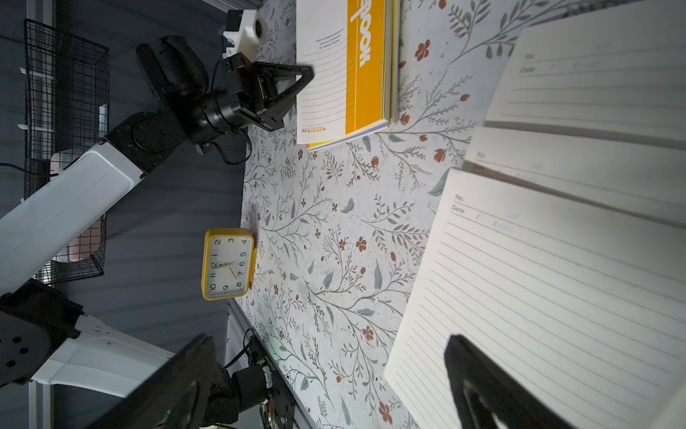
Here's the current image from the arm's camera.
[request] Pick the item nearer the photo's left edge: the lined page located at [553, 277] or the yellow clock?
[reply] the yellow clock
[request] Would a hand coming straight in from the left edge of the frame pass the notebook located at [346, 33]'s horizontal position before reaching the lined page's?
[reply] yes
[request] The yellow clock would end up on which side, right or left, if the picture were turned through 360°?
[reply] left
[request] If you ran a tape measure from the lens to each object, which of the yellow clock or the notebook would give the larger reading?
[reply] the yellow clock
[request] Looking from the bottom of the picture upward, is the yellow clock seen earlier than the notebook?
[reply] yes
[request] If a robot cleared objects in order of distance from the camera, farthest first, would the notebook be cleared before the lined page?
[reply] yes
